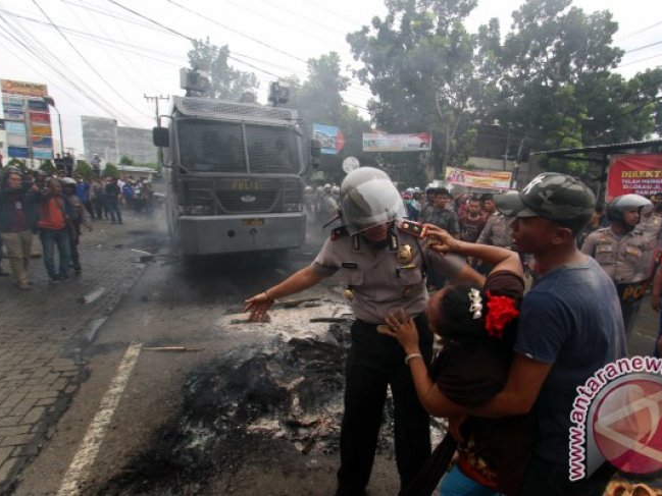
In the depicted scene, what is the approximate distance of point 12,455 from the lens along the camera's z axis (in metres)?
2.75

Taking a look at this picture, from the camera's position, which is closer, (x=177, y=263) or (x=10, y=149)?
(x=177, y=263)

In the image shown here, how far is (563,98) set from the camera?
751 inches

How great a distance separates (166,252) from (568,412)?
10.7 m

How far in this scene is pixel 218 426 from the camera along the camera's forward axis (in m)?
3.02

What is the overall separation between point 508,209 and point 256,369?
2.86 metres

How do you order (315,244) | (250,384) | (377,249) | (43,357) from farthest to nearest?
(315,244)
(43,357)
(250,384)
(377,249)

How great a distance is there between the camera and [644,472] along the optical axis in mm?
1283

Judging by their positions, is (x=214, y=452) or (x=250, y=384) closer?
(x=214, y=452)

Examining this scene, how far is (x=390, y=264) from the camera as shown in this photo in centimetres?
217

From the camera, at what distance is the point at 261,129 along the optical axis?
730cm

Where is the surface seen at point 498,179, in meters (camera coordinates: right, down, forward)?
(6.15, -2.51, 14.53)

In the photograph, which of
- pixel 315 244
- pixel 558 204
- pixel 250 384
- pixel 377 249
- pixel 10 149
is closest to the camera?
pixel 558 204

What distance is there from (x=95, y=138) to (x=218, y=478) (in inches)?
2660

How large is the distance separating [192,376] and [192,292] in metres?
3.16

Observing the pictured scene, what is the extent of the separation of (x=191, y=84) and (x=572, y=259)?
881 cm

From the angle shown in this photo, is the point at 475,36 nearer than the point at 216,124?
No

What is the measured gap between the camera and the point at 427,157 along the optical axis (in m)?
21.6

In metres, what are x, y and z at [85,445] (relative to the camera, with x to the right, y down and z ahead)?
(-1.73, 1.39, 2.85)

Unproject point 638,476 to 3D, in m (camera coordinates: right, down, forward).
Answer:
(1.03, 0.77, 1.31)

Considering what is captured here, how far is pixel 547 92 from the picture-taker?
65.9ft

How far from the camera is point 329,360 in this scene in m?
3.93

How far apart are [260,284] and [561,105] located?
19031 millimetres
